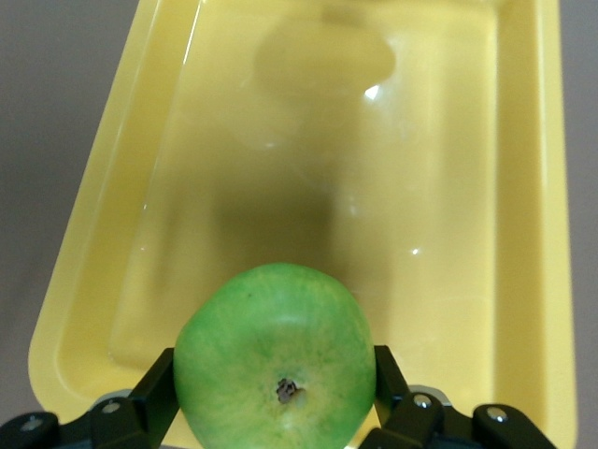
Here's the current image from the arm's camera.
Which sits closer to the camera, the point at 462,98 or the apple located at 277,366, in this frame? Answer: The closer one is the apple located at 277,366.
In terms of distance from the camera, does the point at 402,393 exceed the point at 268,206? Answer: no
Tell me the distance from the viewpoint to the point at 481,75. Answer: Roughly 24.6 centimeters from the viewpoint.
